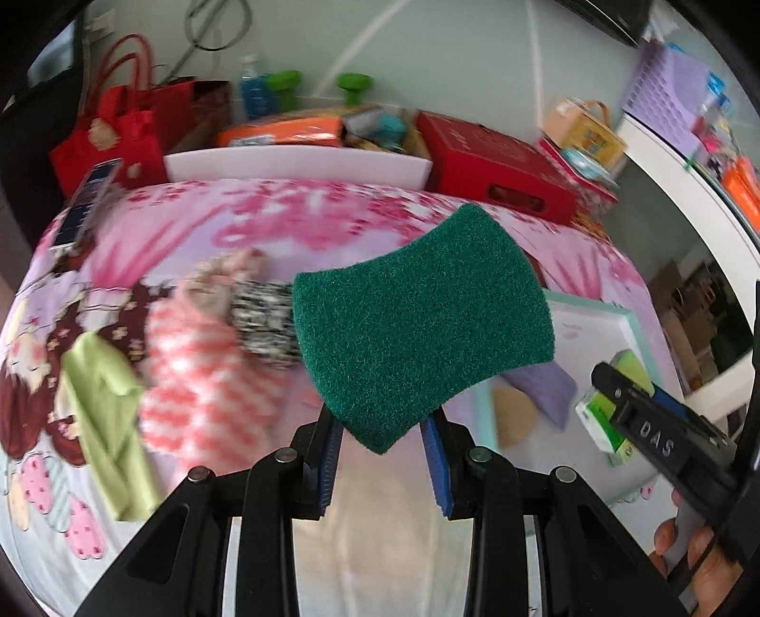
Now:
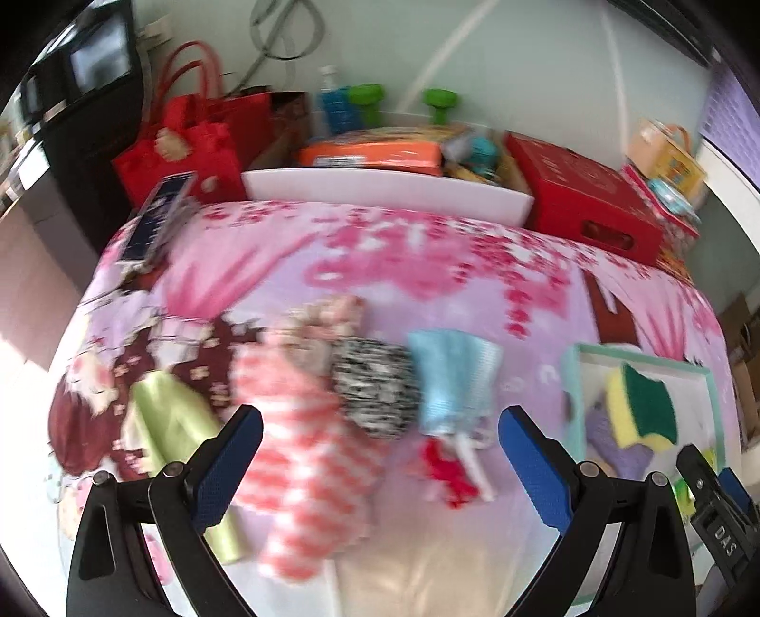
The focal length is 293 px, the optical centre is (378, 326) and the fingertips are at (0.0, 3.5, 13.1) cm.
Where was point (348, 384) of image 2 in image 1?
[243, 317]
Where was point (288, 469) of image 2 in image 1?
[193, 404]
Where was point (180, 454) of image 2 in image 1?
[103, 410]
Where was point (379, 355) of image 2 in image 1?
[270, 290]
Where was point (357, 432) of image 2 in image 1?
[254, 364]
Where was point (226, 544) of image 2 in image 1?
[147, 493]
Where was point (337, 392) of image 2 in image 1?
[235, 326]
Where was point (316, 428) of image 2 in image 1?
[215, 359]
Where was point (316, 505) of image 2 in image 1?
[214, 428]
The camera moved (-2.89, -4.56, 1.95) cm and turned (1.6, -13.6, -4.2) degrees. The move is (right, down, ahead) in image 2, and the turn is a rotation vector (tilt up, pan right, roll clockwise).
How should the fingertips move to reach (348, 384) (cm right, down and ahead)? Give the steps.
Same point in image 1: (243, 317)
Lens distortion: small
Corrected for the turn = (243, 317) rotated by (-1.6, 13.6, 4.2) degrees = (321, 319)
Disparity in y = 319 - 384 = -65 px
Pixels from centre = 319 - 326 = -7 px
Depth = (focal length * move down - pixels from centre * move ahead) / disparity = (293 * (-4.56) - (-7) * 1.95) / (-65) = (-1336.08 - (-13.65)) / (-65) = -1322.43 / (-65) = 20.3 cm
Right of the camera = (x - centre x) * depth / focal length = (348 - 378) * 20.3 / 293 = -2.1 cm
Down from the camera = (y - centre y) * depth / focal length = (384 - 326) * 20.3 / 293 = 4.0 cm
Offset = (right, down, depth) - fingertips = (-2.1, 4.0, 20.3) - (0.0, 3.5, 13.1) = (-2.1, 0.5, 7.2) cm
Between the fingers? no
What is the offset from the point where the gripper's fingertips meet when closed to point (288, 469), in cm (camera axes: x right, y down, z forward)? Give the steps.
Same point in image 1: (193, 404)
Lens distortion: too large to triangulate
Depth by eye ≈ 17.7 cm
Right of the camera ≈ -6.2 cm
Down from the camera ≈ 9.8 cm
Offset = (right, down, depth) - fingertips = (-6.2, 9.8, 17.7) - (0.0, 3.5, 13.1) = (-6.2, 6.3, 4.6) cm
Between the fingers? no
